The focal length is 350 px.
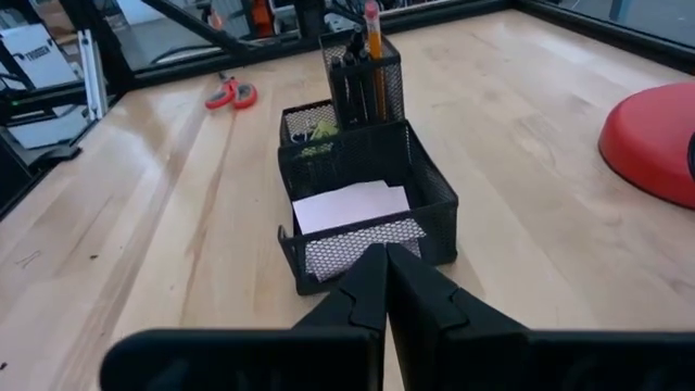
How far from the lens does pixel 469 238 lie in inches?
9.32

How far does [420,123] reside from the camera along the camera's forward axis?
0.365m

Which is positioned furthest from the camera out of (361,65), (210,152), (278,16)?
(278,16)

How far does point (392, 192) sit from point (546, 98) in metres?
0.223

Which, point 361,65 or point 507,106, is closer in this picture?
point 361,65

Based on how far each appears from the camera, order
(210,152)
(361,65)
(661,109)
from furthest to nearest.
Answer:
(210,152), (661,109), (361,65)

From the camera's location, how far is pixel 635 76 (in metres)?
0.365

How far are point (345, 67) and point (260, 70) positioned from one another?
0.394 meters

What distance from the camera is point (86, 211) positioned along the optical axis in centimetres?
34.0

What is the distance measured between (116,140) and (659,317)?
558 mm

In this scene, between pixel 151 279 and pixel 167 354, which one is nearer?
pixel 167 354

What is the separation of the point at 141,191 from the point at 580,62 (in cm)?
50.8

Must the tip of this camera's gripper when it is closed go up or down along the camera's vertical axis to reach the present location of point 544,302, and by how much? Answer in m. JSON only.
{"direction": "down", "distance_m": 0.040}

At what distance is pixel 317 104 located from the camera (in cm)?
35.1

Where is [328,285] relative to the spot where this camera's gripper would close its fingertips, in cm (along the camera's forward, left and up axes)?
(10.9, 2.3, -3.7)

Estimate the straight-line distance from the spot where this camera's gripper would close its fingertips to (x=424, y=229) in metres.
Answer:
0.097

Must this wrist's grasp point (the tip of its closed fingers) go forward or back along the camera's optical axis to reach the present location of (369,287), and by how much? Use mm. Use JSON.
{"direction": "back", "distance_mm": 35}

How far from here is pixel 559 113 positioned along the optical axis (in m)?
0.336

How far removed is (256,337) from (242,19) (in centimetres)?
250.0

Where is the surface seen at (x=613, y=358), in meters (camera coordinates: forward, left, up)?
(0.034, -0.026, -0.016)

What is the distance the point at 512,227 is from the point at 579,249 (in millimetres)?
40

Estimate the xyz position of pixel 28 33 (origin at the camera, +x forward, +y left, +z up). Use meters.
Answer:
(2.217, 2.030, 1.032)

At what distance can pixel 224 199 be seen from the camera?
0.318 meters

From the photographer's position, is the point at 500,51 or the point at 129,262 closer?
the point at 129,262

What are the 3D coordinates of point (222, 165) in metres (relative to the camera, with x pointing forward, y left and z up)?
(0.365, 0.132, 0.032)

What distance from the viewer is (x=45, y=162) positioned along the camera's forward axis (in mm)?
433

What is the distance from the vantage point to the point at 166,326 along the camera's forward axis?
0.222 m
